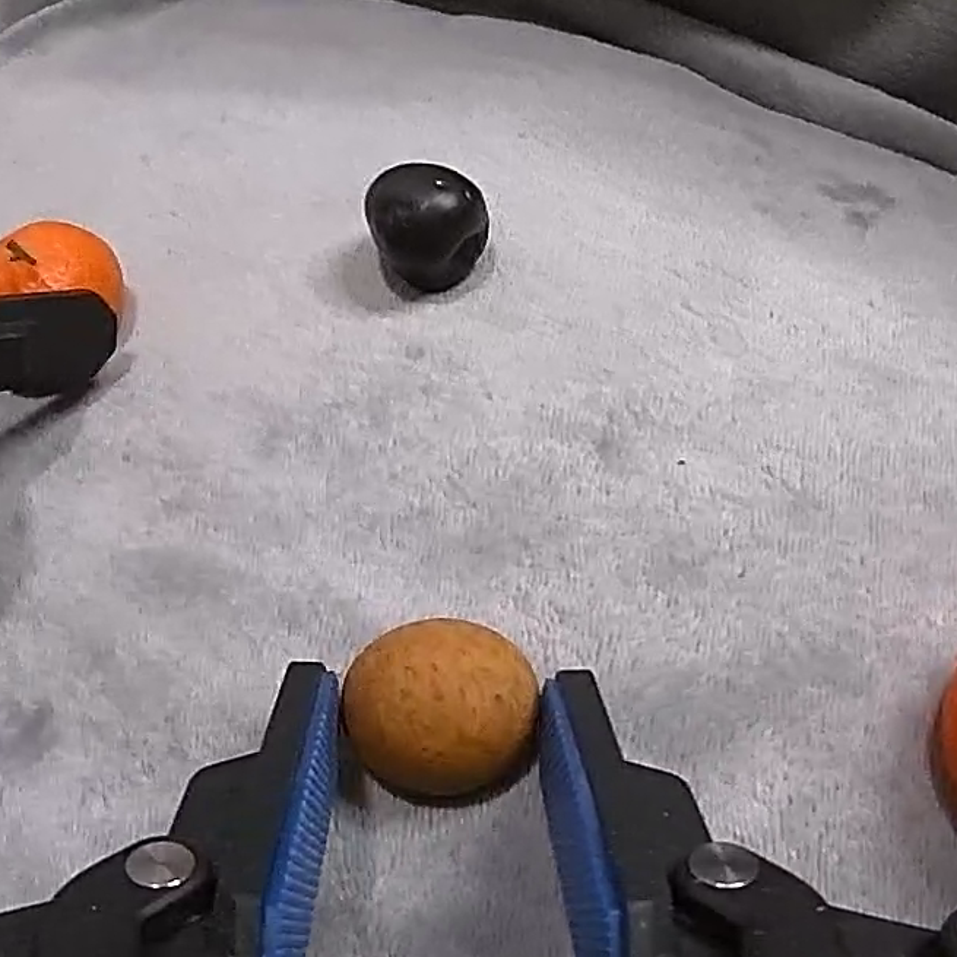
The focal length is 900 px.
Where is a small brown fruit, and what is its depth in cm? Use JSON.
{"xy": [441, 694], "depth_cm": 11.5}
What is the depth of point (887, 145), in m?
0.207
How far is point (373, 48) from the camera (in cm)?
25.6
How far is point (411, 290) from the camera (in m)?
0.187
